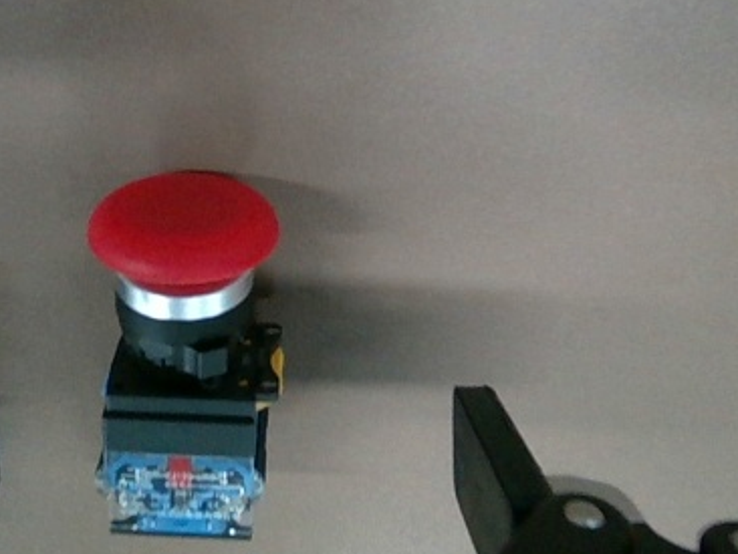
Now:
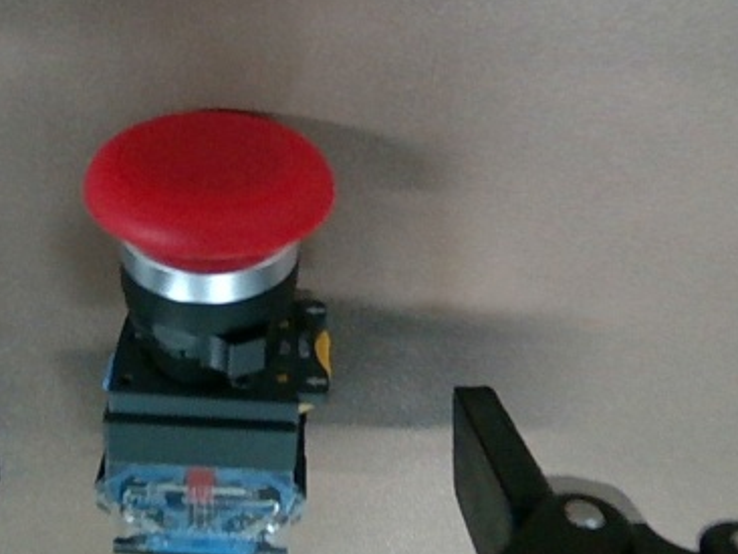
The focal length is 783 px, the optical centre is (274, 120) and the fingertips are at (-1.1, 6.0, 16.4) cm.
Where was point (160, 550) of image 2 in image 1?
[148, 530]
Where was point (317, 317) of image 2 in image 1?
[273, 336]
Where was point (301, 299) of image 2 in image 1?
[260, 322]
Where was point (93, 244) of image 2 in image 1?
[94, 279]
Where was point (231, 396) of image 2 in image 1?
[202, 396]
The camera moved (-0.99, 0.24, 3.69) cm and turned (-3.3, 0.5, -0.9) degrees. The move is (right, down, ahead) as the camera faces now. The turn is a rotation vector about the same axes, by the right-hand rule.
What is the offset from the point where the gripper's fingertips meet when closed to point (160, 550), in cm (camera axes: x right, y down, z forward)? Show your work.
Match in image 1: (148, 530)
Lens distortion: small
With the camera's turn undone = (148, 530) rotated by (3.3, -0.5, 0.9) degrees = (139, 473)
Disparity in y = 473 - 550 = -77 px
Pixels from centre = 473 - 120 = 353 px
Depth = (focal length · move down - pixels from centre · move ahead) / disparity = (783 · 0.24 - 353 · 3.69) / (-77) = (187.92 - 1302.57) / (-77) = -1114.65 / (-77) = 14.5 cm
Right of the camera = (x - centre x) · depth / focal length = (160 - 274) · 14.5 / 783 = -2.1 cm
Down from the camera = (y - centre y) · depth / focal length = (550 - 120) · 14.5 / 783 = 8.0 cm
Offset = (right, down, depth) - fingertips = (-2.1, 8.0, 14.5) - (-1.1, 6.0, 16.4) = (-1.0, 2.0, -1.9) cm
Is that point where the fingertips would close? maybe
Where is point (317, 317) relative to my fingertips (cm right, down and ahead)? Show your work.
Match in image 1: (273, 336)
Lens distortion: small
With the camera's turn undone = (273, 336) rotated by (3.3, -0.5, 0.9) degrees = (263, 288)
Disparity in x = 263 - 317 = -54 px
Pixels from centre = 263 - 274 = -11 px
Depth = (focal length · move right - pixels from centre · move ahead) / disparity = (783 · (-0.99) - (-11) · 3.69) / (-54) = (-775.17 - (-40.59)) / (-54) = -734.58 / (-54) = 13.6 cm
Right of the camera = (x - centre x) · depth / focal length = (317 - 274) · 13.6 / 783 = 0.7 cm
Down from the camera = (y - centre y) · depth / focal length = (317 - 120) · 13.6 / 783 = 3.4 cm
Offset = (right, down, depth) - fingertips = (0.7, 3.4, 13.6) - (-1.1, 6.0, 16.4) = (1.8, -2.6, -2.8) cm
Is that point where the fingertips would close? no
